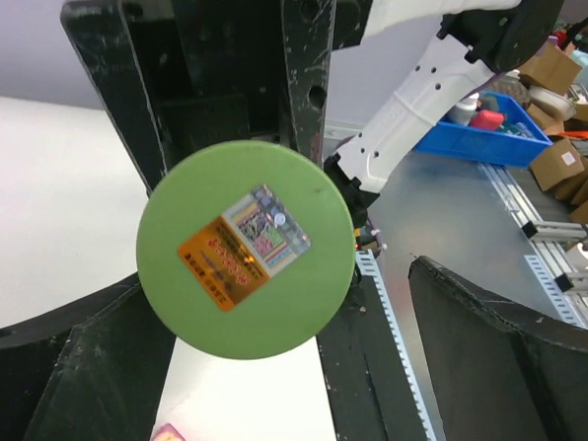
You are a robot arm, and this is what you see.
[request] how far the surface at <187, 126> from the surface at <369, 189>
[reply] 33.8 cm.
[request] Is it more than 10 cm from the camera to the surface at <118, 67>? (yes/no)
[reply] Yes.
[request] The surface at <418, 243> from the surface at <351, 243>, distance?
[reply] 63.3 cm.
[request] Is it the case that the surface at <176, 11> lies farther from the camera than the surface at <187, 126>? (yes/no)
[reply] No.
